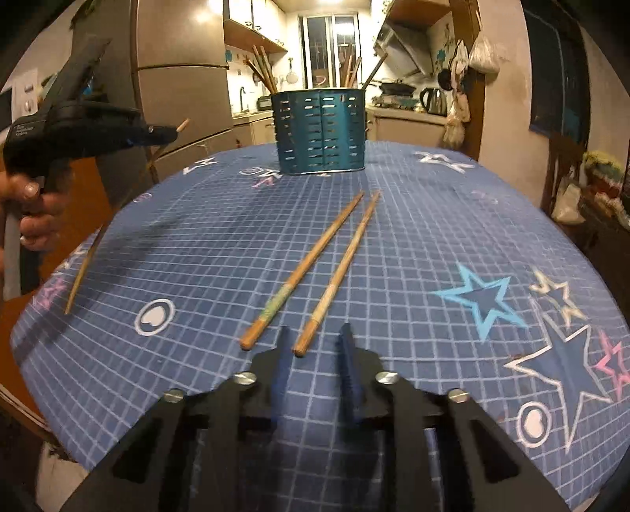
the spot at [437, 258] farther than the spot at [265, 467] by: 10.4 centimeters
